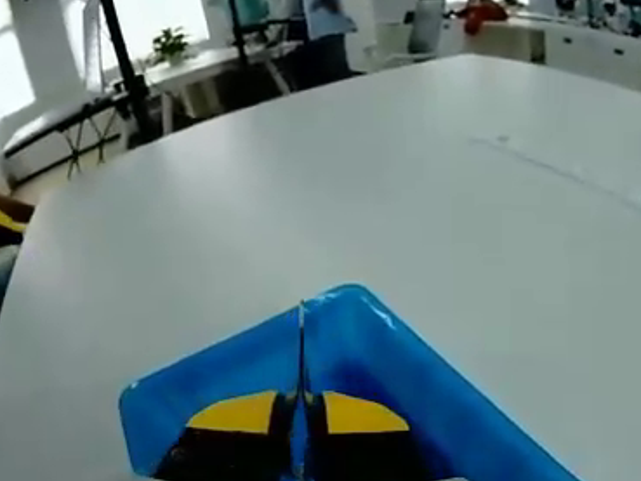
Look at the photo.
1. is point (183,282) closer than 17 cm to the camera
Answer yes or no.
No.
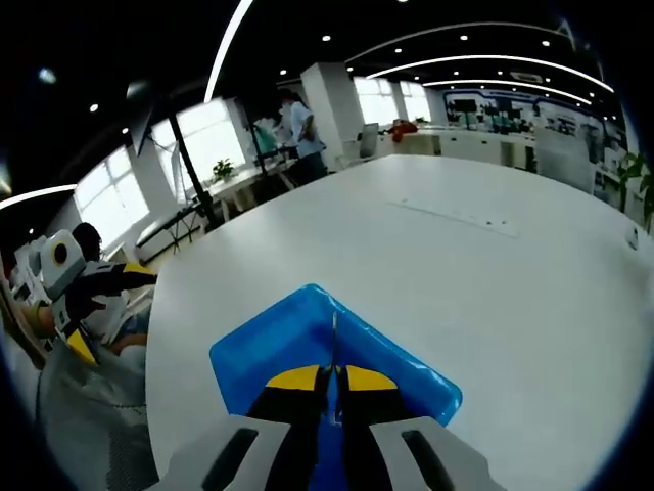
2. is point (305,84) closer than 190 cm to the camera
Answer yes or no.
No.
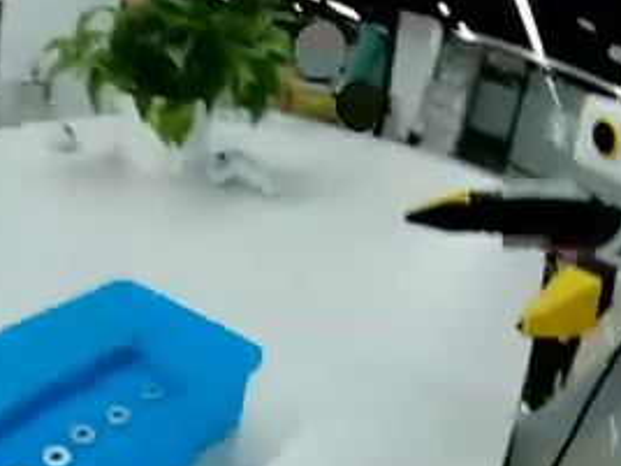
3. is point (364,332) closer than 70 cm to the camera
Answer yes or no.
Yes.
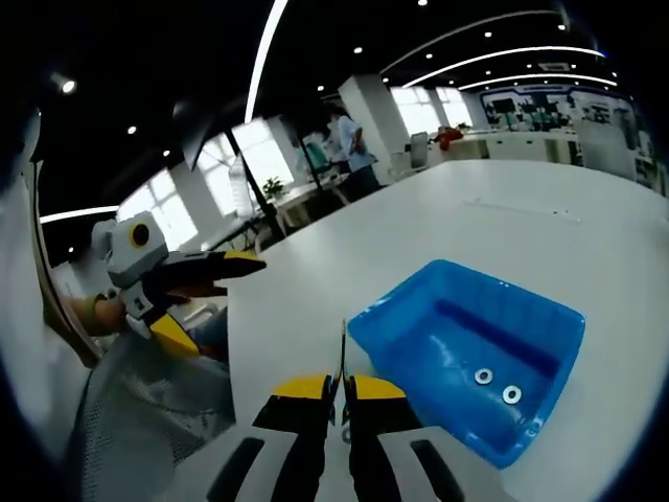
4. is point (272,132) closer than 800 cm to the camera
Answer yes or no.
Yes.
